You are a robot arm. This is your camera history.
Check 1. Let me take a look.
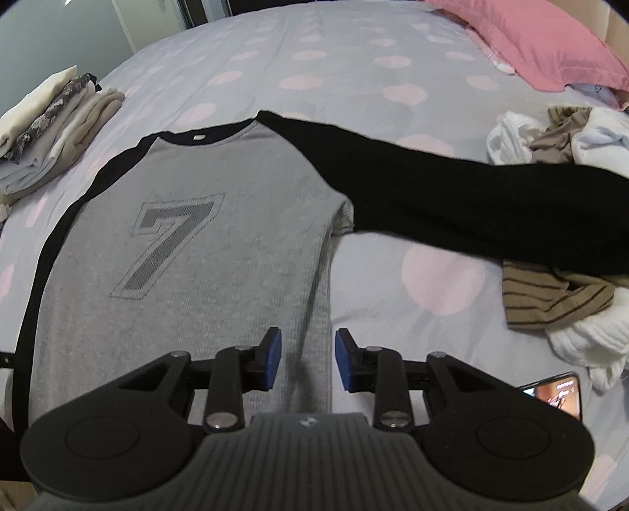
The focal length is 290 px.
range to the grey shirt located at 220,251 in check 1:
0.25 m
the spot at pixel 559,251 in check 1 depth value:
0.17 m
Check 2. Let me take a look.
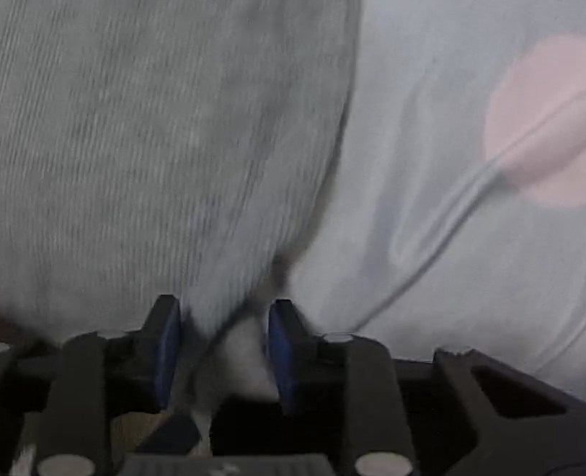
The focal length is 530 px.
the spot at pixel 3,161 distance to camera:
0.17 m
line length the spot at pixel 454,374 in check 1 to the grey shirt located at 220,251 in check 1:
0.22 m
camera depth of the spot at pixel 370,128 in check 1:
0.32 m
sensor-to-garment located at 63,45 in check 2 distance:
0.17 m
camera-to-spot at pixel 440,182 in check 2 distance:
0.17 m
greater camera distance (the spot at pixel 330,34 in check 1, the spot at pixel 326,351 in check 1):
the spot at pixel 330,34 in check 1
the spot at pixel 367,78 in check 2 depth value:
0.17 m
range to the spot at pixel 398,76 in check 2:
0.17 m
